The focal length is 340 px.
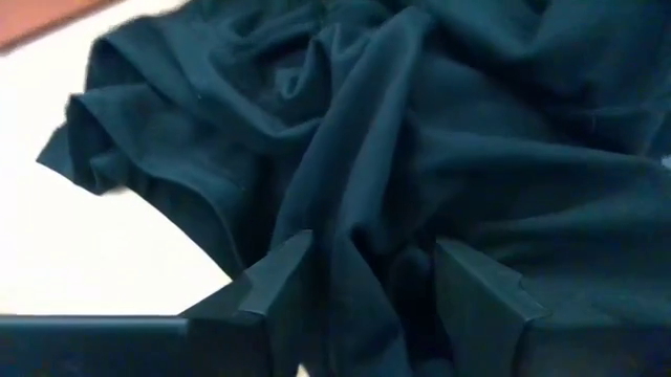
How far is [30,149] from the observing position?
0.495 ft

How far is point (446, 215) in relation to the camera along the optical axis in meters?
0.096

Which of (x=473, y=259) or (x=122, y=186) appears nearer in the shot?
(x=473, y=259)

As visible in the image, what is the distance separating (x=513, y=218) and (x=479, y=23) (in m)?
0.057

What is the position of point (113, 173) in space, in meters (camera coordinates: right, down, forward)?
(-0.085, -0.007, 0.128)

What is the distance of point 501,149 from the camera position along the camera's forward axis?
91 mm

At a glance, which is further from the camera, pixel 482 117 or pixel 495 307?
pixel 482 117

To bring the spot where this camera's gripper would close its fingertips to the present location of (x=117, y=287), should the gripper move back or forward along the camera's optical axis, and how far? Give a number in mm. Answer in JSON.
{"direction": "forward", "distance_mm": 26}

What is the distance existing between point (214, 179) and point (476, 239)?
0.085 metres

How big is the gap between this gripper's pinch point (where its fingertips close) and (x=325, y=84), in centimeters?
5.8

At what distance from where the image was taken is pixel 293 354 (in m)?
0.083

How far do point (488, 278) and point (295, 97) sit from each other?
0.267ft

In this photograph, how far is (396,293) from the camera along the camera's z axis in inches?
3.73

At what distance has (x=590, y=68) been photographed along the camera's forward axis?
9.4 cm

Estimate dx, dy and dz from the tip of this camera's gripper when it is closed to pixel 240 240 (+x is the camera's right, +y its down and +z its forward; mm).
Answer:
(-43, -3, 4)

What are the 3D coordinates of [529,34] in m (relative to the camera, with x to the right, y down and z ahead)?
(0.057, -0.046, 0.099)

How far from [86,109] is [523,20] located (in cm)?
15.0

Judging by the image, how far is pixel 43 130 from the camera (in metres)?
0.152

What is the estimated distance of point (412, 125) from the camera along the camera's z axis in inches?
3.75

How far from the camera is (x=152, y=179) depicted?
0.126 metres

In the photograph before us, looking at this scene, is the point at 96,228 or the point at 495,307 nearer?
the point at 495,307

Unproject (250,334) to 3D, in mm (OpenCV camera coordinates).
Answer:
(-14, 23, 54)

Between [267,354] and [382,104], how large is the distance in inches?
2.62

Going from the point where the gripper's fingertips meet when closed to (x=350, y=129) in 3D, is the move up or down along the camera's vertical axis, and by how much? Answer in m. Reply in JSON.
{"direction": "up", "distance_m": 0.036}

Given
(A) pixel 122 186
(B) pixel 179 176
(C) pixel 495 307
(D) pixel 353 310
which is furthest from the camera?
(A) pixel 122 186

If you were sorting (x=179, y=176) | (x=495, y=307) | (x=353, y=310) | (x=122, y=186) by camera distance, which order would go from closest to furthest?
(x=495, y=307) → (x=353, y=310) → (x=179, y=176) → (x=122, y=186)
